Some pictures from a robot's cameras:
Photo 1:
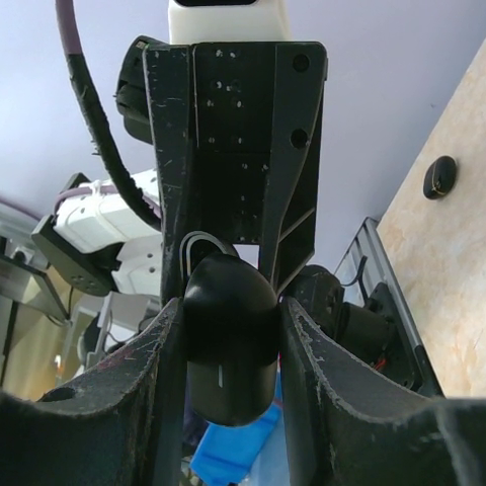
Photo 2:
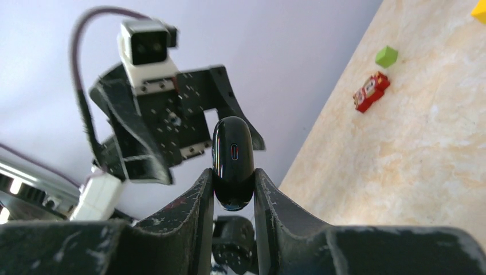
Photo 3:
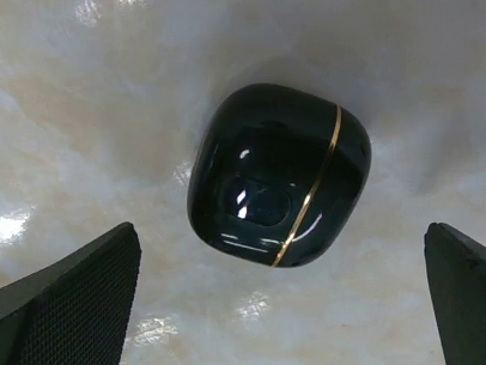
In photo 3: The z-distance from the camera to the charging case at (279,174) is 13 cm.
